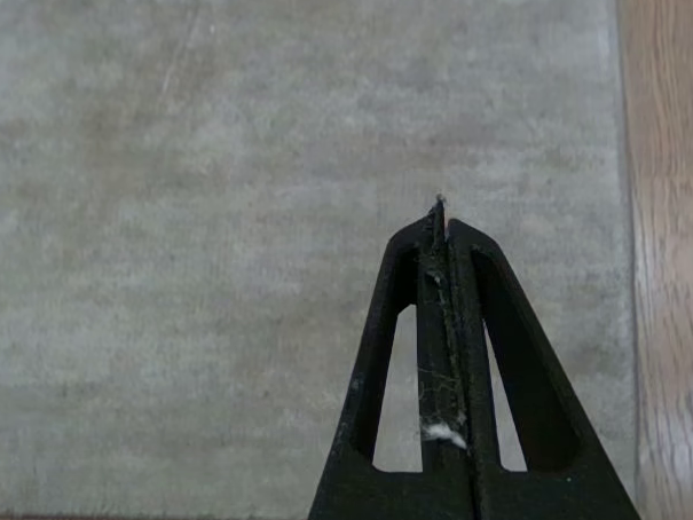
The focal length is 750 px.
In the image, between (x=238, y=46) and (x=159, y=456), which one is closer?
(x=159, y=456)

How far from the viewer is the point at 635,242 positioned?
2.327ft

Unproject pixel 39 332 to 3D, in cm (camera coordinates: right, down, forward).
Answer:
(-29.6, 7.2, 72.1)

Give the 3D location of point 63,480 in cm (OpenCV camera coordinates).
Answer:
(-26.0, 20.4, 67.9)

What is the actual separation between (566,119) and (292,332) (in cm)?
34.9

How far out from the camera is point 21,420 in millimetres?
699

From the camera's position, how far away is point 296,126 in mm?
761

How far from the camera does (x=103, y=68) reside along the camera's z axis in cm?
79.6

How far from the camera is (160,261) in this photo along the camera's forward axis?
73.0 cm

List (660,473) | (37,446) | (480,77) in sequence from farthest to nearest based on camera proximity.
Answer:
(480,77)
(37,446)
(660,473)

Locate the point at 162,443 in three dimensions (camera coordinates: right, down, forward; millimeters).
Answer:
(-169, 171, 679)

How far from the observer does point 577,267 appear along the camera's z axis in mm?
695

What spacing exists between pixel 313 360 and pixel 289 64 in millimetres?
314

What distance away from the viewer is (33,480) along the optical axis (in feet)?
2.240

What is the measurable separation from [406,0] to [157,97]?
283 mm

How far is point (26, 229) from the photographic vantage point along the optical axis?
0.751 m

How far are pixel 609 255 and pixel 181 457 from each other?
44.5cm

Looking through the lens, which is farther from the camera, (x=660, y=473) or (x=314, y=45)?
(x=314, y=45)

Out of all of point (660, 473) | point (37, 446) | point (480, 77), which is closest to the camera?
point (660, 473)

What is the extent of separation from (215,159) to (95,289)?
0.174 metres

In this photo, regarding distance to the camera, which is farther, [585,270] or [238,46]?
[238,46]

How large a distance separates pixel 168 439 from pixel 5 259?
0.820 feet

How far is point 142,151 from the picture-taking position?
0.765 meters
